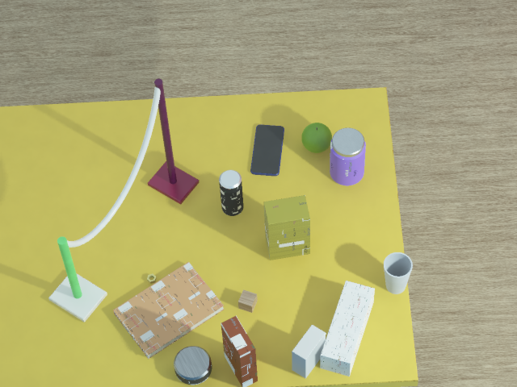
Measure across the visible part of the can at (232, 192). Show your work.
Physical size ≈ 5.0 cm
Edge pixels: (221, 194), (242, 191)
Size in pixels = √((242 − 221)² + (194 − 191)²) = 21 px
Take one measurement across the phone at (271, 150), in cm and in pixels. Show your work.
Physical size ≈ 6.9 cm
Edge pixels: (254, 148), (281, 152)
Size in pixels = √((281 − 254)² + (152 − 148)²) = 27 px
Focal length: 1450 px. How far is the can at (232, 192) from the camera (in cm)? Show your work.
Distance from the camera = focal length × physical size / size in pixels = 1450 × 5.0 / 21 = 345.2 cm
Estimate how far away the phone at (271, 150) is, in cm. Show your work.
Distance from the camera = focal length × physical size / size in pixels = 1450 × 6.9 / 27 = 370.6 cm
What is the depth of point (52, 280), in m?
3.441
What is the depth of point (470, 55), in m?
4.714
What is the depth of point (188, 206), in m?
3.537
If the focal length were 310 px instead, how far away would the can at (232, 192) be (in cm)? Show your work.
Distance from the camera = focal length × physical size / size in pixels = 310 × 5.0 / 21 = 73.8 cm
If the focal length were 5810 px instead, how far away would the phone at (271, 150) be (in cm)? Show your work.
Distance from the camera = focal length × physical size / size in pixels = 5810 × 6.9 / 27 = 1484.8 cm
